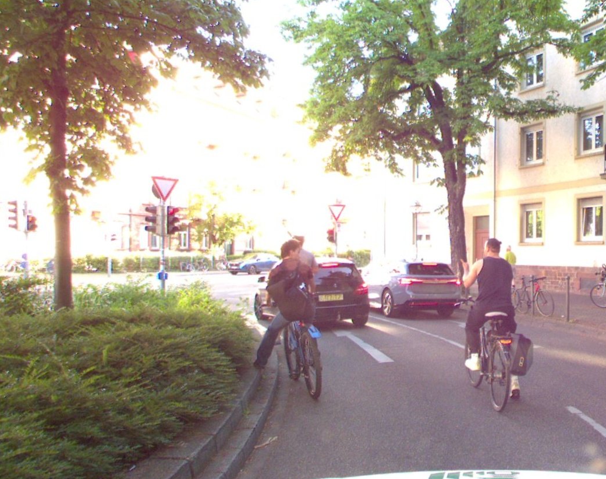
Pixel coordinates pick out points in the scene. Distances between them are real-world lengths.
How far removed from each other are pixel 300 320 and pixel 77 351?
2194mm

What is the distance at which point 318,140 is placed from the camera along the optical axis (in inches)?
903

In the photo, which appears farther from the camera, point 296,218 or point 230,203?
point 296,218

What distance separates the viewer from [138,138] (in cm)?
1166

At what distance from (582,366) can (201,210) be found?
47283mm

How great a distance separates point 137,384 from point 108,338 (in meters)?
1.09

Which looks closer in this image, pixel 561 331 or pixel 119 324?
pixel 119 324

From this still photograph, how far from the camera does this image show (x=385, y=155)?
77.4ft

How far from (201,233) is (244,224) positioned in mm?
3513

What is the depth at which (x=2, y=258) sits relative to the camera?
43314 millimetres

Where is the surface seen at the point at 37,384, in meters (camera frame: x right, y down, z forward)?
(-1.56, 0.90, 4.15)

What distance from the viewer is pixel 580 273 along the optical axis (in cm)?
1809

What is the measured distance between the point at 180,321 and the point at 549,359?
4991mm

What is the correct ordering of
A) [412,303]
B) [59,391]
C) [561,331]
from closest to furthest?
1. [59,391]
2. [561,331]
3. [412,303]

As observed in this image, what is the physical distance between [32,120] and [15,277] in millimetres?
3004

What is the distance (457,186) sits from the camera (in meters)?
19.2

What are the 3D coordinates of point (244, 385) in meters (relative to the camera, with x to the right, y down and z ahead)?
(-0.50, 1.43, 5.97)

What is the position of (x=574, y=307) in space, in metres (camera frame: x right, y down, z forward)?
(7.30, 1.82, 13.97)

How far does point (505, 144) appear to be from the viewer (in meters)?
22.0

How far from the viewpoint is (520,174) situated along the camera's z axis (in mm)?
21212

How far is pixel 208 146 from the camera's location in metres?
58.3

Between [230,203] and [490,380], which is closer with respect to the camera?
[490,380]

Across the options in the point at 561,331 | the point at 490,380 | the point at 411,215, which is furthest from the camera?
the point at 411,215
